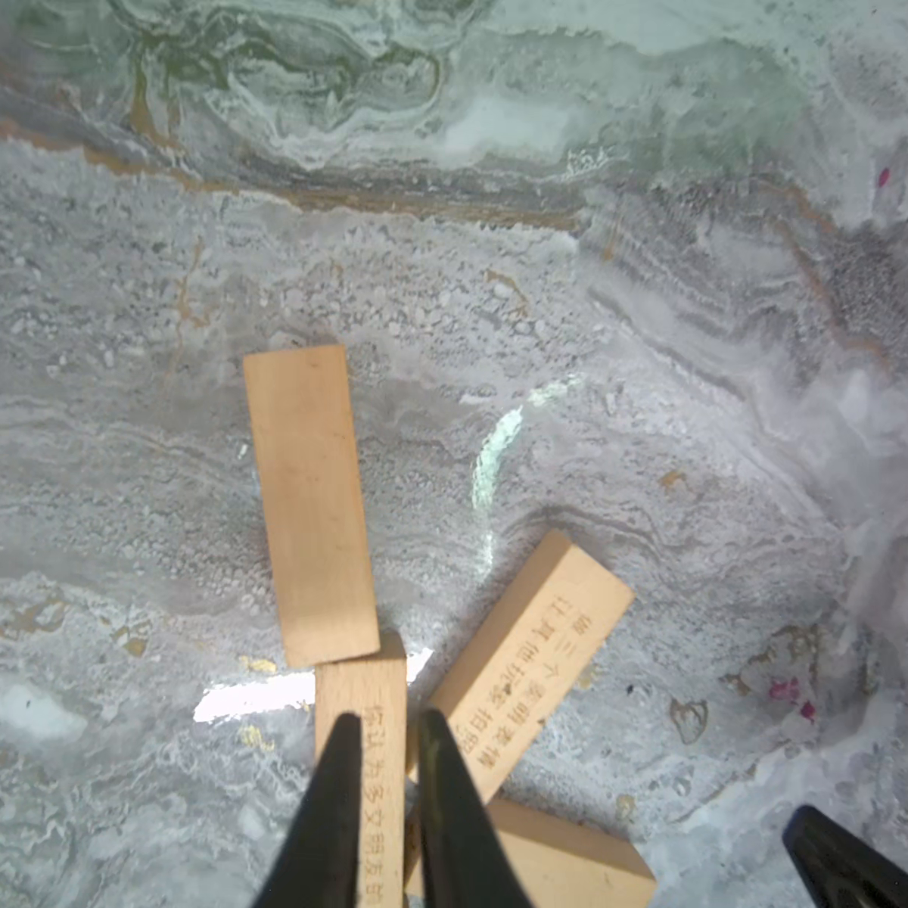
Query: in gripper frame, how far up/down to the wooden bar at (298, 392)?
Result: up: 4.4 cm
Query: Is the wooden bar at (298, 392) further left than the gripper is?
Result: yes
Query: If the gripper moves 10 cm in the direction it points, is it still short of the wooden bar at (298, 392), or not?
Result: no
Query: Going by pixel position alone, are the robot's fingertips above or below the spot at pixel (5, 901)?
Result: above
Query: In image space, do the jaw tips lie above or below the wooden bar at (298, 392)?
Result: below
